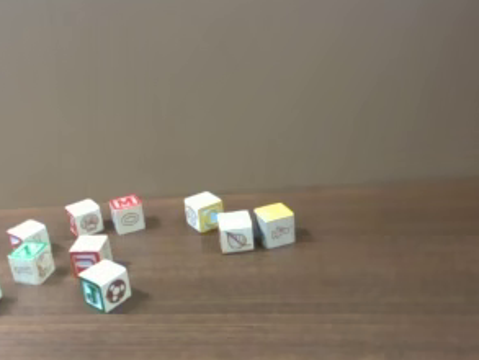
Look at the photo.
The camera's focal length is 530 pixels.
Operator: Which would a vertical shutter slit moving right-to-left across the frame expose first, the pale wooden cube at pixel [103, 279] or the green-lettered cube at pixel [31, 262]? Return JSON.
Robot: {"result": "the pale wooden cube"}
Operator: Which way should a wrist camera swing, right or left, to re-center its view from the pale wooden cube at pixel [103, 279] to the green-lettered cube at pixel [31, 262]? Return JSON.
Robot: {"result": "left"}
